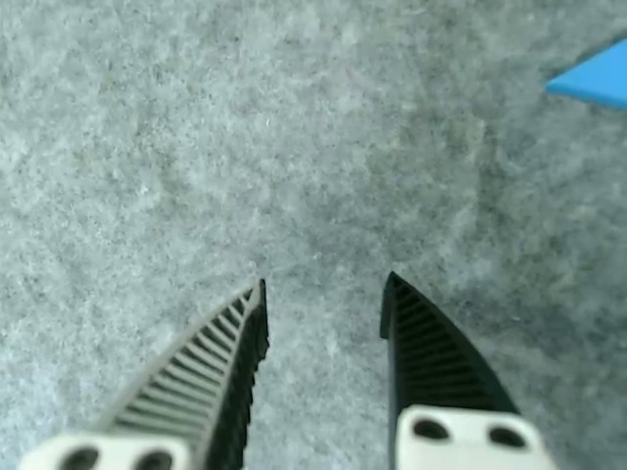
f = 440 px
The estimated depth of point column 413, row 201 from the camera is 13.2 cm.
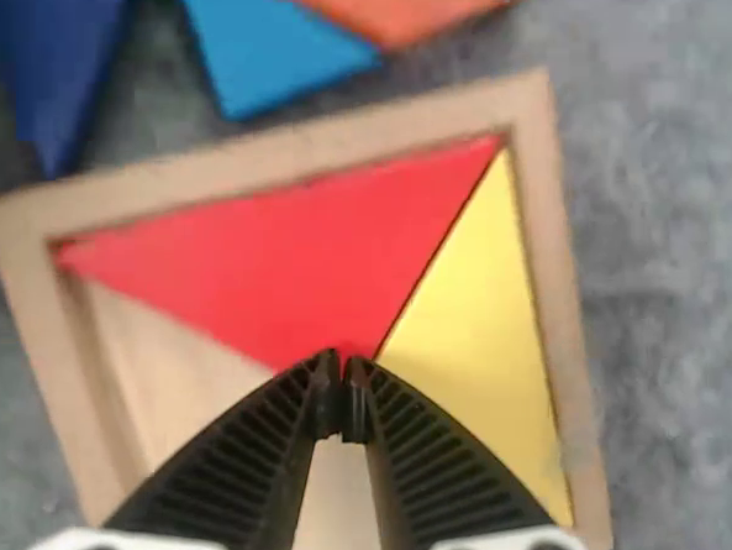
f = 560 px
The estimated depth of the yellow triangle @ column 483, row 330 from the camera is 13.8 cm.
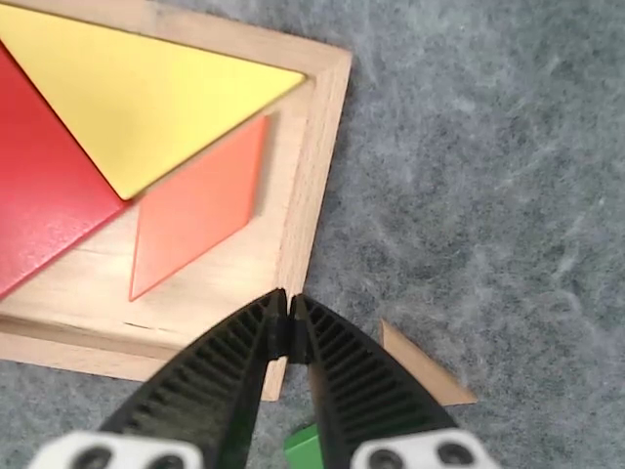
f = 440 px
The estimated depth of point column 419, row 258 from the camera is 16.2 cm.
